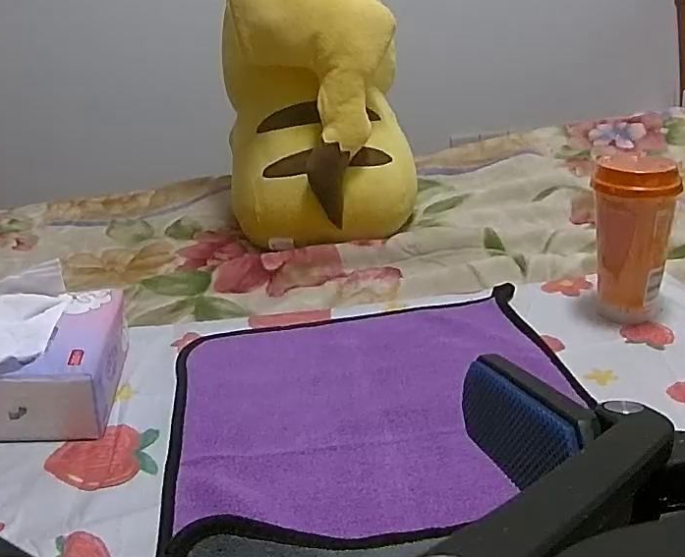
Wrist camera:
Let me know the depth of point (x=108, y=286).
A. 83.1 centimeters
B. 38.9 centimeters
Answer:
A
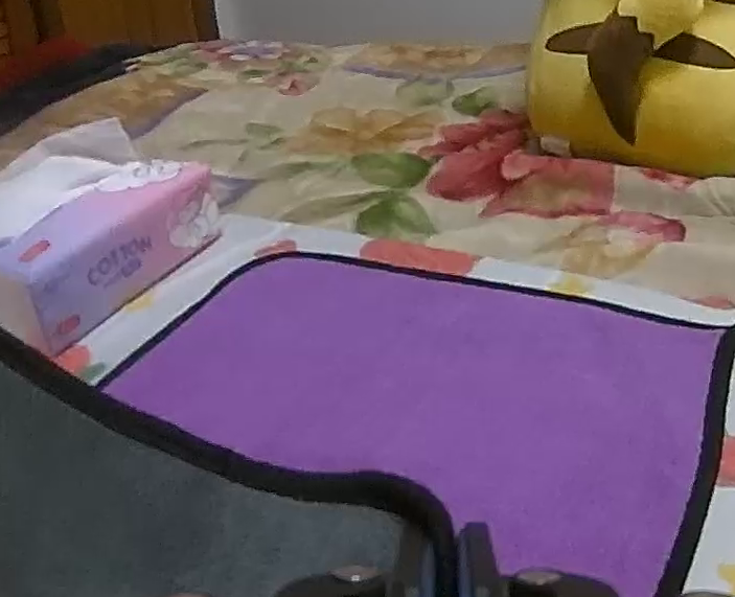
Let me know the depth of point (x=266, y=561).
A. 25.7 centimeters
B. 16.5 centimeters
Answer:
B
